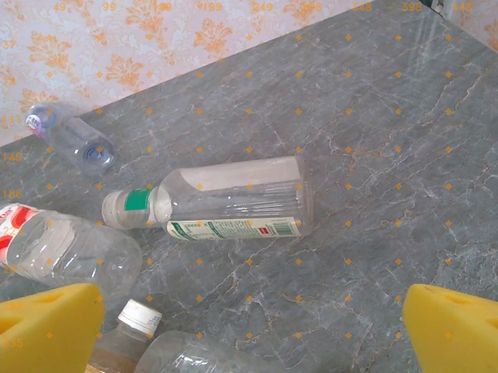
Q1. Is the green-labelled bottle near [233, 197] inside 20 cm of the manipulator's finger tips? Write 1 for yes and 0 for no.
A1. 1

